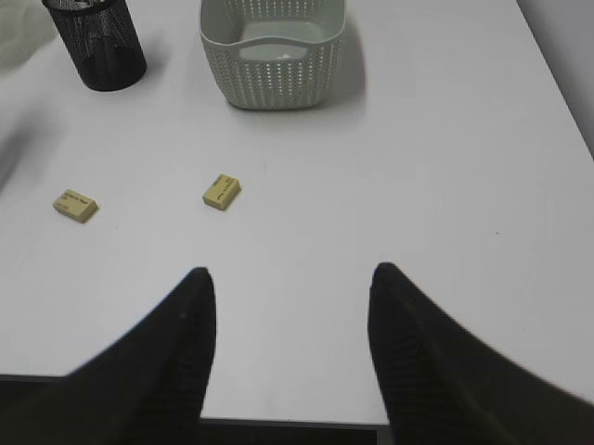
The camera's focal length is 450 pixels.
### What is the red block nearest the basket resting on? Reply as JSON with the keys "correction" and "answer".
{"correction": "The block nearest the basket is yellowish, not red.", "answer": "a white tabletop"}

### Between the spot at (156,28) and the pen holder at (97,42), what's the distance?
13.2 centimetres

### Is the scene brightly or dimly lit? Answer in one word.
Brightly

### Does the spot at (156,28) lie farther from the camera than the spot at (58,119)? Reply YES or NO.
YES

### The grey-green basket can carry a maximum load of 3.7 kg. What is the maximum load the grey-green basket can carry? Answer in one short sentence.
The basket can carry a maximum load of 3.7 kg.

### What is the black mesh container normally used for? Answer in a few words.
Holding pens and pencils

